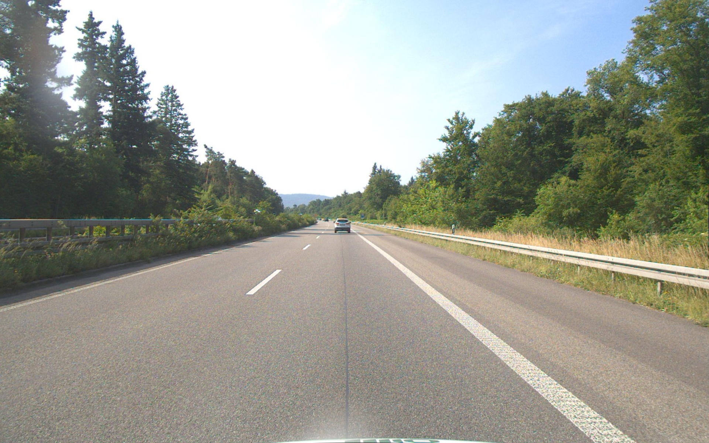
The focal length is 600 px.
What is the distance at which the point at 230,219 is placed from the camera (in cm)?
4064

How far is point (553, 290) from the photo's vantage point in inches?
536

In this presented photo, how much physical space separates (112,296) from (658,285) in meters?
10.9

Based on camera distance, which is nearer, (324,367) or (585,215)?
(324,367)

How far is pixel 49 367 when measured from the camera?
20.2 ft

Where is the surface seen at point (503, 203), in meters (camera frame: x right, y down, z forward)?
(17.33, -1.63, 71.92)

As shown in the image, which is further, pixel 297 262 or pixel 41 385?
pixel 297 262

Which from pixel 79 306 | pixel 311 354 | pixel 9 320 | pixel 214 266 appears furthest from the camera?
pixel 214 266

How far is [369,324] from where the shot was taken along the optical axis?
29.3 ft

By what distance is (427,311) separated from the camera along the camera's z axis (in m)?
10.2

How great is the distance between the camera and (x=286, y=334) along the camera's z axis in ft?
26.8

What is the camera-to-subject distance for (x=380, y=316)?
969cm

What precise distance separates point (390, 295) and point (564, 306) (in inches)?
135

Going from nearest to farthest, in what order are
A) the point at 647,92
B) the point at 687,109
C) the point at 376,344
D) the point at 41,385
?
the point at 41,385
the point at 376,344
the point at 687,109
the point at 647,92

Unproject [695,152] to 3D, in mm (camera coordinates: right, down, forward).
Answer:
(25536, -4774, 45370)

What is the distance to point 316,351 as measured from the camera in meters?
7.08

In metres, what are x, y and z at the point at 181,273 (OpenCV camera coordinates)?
(-5.04, 1.49, 16.86)

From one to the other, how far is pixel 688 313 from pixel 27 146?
73602mm

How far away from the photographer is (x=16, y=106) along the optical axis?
56.1 m

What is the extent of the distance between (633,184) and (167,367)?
49615mm

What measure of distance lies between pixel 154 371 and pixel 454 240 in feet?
93.9

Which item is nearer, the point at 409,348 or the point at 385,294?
the point at 409,348

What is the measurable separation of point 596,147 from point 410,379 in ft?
179
